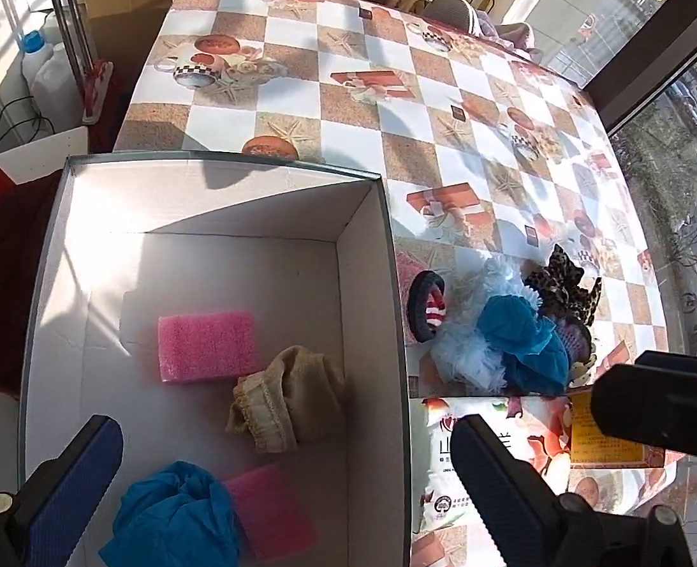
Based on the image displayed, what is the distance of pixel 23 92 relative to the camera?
2.242ft

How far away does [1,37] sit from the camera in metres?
0.522

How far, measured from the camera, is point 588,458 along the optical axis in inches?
11.01

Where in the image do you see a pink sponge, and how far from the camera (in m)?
(208, 345), 0.251 m

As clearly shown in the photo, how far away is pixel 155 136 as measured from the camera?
31.5cm

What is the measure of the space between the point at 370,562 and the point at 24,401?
0.227m

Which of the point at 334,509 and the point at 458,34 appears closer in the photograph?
the point at 334,509

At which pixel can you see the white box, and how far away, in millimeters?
(53, 318), 178 millimeters

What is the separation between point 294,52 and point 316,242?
0.851 ft

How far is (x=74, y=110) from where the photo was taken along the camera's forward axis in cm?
73.9

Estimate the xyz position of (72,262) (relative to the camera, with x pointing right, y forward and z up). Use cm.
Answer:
(-17.6, 20.7, 1.6)

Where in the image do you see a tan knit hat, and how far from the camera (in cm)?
(289, 405), 23.1 cm

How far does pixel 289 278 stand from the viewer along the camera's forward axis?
1.015 feet

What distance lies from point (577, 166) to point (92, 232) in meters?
0.640

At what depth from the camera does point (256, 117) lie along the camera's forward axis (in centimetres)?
35.7

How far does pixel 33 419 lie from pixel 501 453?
0.684 feet

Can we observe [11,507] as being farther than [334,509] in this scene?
No

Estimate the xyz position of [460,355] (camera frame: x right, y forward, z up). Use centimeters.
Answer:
(8.9, 29.8, -5.5)

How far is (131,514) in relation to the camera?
0.180 m

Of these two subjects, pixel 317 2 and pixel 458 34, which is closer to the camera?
pixel 317 2
